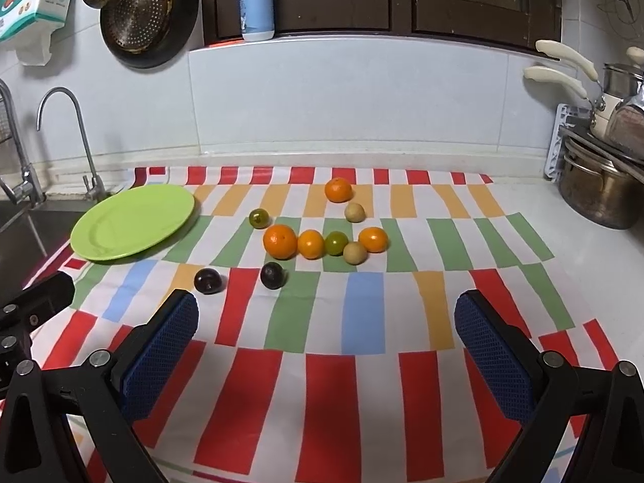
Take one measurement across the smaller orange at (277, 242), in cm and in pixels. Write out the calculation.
Actual size ≈ 4.0 cm
Edge pixels: (263, 242), (297, 242)
Apparent size = 297 - 263 = 34 px
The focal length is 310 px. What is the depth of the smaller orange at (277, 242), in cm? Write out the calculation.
Depth = focal length × actual size / apparent size = 310 × 4.0 / 34 = 36.5 cm
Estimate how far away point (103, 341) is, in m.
0.237
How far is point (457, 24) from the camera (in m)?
0.506
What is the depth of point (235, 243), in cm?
39.7
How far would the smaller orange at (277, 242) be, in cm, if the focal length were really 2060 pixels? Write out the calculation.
Depth = focal length × actual size / apparent size = 2060 × 4.0 / 34 = 242.4 cm
